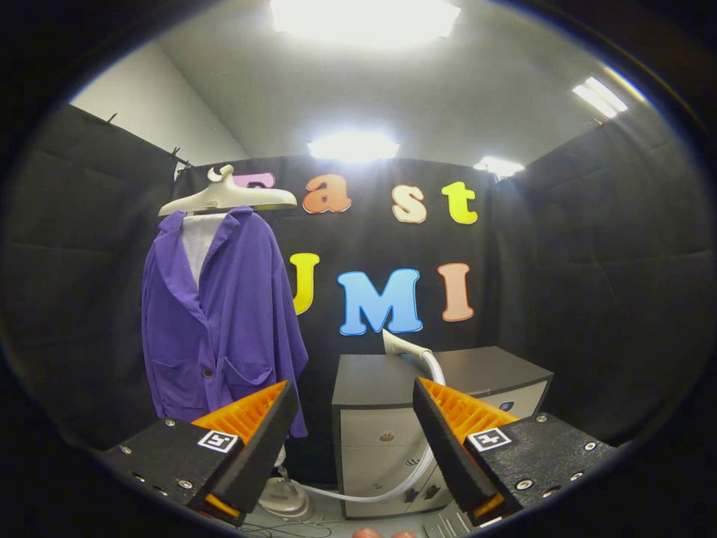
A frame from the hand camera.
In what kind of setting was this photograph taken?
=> An indoor area enclosed by black curtains
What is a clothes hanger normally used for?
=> It is normally used for hanging garments so that they keep their shape.
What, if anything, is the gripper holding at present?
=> The gripper does not appear to be holding anything.
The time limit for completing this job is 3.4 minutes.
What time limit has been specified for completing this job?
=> The specified time limit is 3.4 minutes.
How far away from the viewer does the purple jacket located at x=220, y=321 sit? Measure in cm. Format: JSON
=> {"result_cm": 40.5}
